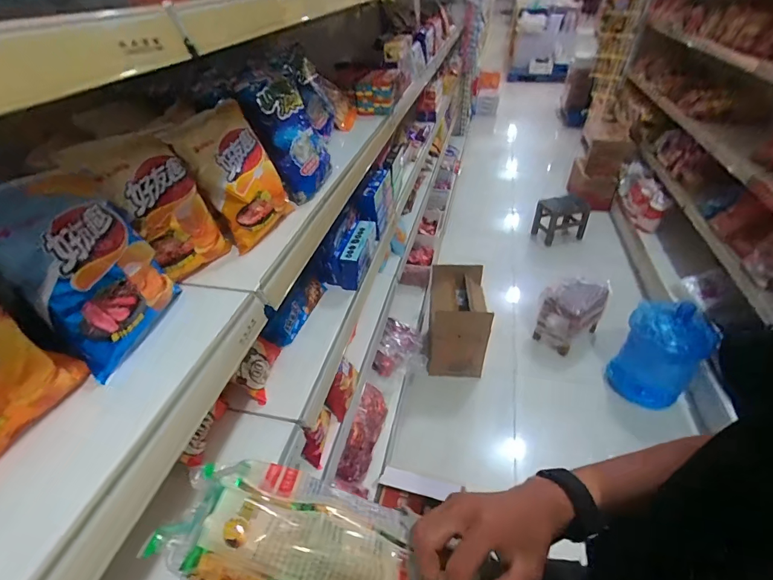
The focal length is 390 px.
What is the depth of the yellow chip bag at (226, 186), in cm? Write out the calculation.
Edges: (192, 115), (272, 229)
Actual size ≈ 23.0 cm
Size in the image = √((272 − 192)² + (229 − 115)²) = 139 px
Depth = focal length × actual size ÷ size in the image = 390 × 23.0 ÷ 139 = 64.5 cm
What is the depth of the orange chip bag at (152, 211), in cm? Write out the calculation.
Edges: (95, 140), (218, 258)
Actual size ≈ 24.9 cm
Size in the image = √((218 − 95)² + (258 − 140)²) = 170 px
Depth = focal length × actual size ÷ size in the image = 390 × 24.9 ÷ 170 = 57.1 cm
